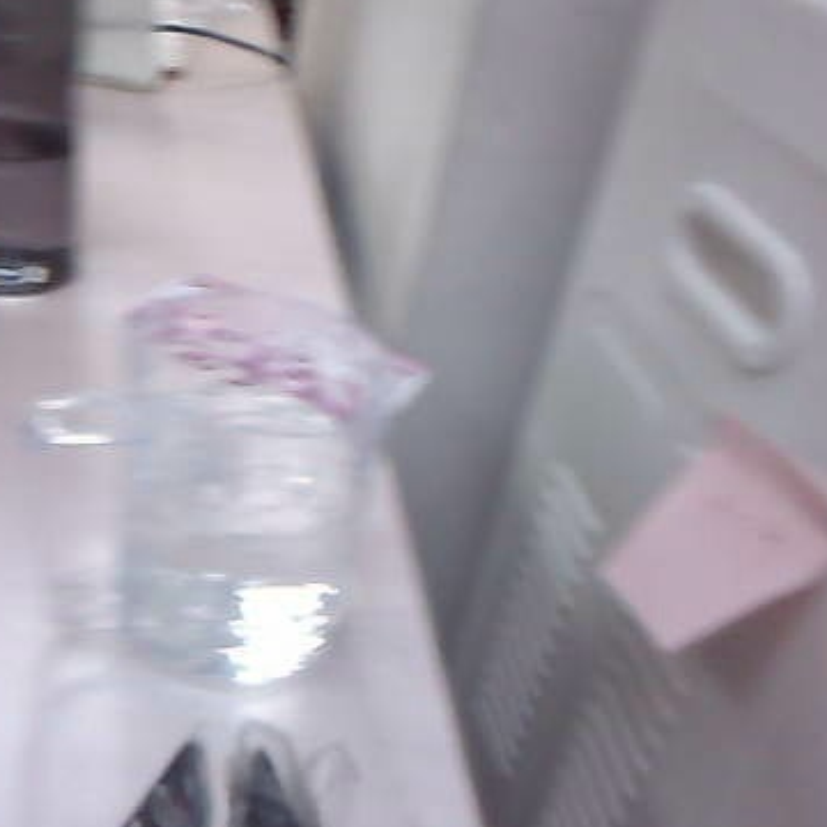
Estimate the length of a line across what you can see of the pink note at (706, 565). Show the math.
Actual size: about 7.3 cm
Endpoints: (644, 629), (801, 471)
Apparent size = sqrt((801 - 644)^2 + (629 - 471)^2) = 223 px
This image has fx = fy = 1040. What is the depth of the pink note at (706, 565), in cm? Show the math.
Distance = focal length * actual size / apparent size = 1040 * 7.3 / 223 = 34.0 cm
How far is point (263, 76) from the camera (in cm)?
84.3
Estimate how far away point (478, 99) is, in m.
0.488
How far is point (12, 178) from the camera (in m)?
0.465
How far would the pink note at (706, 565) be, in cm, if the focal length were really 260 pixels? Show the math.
Distance = focal length * actual size / apparent size = 260 * 7.3 / 223 = 8.5 cm
